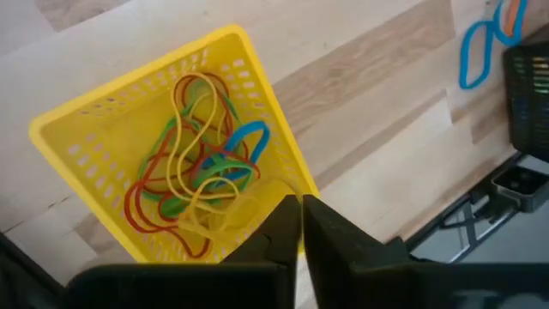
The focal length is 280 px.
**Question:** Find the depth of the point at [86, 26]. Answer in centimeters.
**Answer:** About 16.4 centimeters from the camera.

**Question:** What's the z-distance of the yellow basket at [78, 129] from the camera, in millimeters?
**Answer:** I'd estimate 150 millimeters.

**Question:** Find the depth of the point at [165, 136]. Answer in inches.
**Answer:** 7.5 inches or so.

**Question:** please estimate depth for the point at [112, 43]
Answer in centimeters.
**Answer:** Looks like 17.1 centimeters.

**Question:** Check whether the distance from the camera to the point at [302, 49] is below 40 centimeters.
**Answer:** Yes.

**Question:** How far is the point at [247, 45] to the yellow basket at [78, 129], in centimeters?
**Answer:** Approximately 10.3 centimeters.

